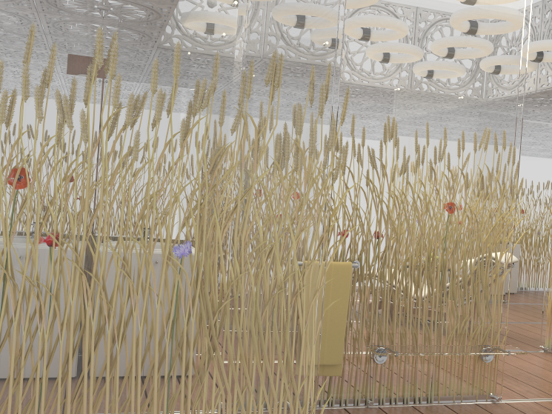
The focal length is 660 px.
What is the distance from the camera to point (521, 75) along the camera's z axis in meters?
4.04

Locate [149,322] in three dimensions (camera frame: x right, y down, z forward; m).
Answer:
(-0.43, 0.39, 2.25)

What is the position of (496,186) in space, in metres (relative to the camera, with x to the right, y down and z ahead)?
(1.37, -0.13, 4.02)

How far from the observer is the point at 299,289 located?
2389 mm

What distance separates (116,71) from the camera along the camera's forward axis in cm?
219

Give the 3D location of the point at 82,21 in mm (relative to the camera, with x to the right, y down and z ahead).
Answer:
(-625, -602, 2158)

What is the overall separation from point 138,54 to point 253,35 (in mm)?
399

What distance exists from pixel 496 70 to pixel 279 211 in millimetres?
2282

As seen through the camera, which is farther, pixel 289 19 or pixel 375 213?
pixel 375 213

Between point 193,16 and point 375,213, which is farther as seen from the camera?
point 375,213

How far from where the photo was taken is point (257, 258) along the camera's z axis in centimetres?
234

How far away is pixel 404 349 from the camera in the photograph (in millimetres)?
3716

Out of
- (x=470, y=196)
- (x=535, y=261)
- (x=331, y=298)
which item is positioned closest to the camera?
(x=331, y=298)

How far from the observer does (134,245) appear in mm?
2230

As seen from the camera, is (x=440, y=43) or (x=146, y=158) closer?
(x=146, y=158)

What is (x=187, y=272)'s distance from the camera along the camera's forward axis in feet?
7.48

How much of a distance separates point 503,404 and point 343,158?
244 cm

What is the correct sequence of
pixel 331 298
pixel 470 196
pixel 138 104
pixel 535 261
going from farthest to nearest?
pixel 535 261
pixel 470 196
pixel 331 298
pixel 138 104

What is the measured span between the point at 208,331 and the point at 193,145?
65 centimetres

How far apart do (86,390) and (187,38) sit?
1222 millimetres

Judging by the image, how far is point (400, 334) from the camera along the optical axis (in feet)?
12.7

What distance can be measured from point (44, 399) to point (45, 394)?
0.02 metres

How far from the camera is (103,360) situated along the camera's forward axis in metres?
2.22
